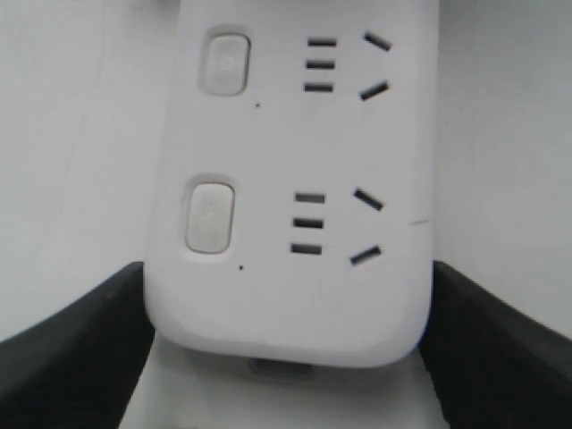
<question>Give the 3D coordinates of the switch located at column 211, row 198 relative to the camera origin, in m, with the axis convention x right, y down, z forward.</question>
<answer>[-0.018, 0.001, 0.110]</answer>
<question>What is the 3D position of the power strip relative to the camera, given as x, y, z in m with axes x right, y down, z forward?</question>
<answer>[0.001, 0.014, 0.104]</answer>
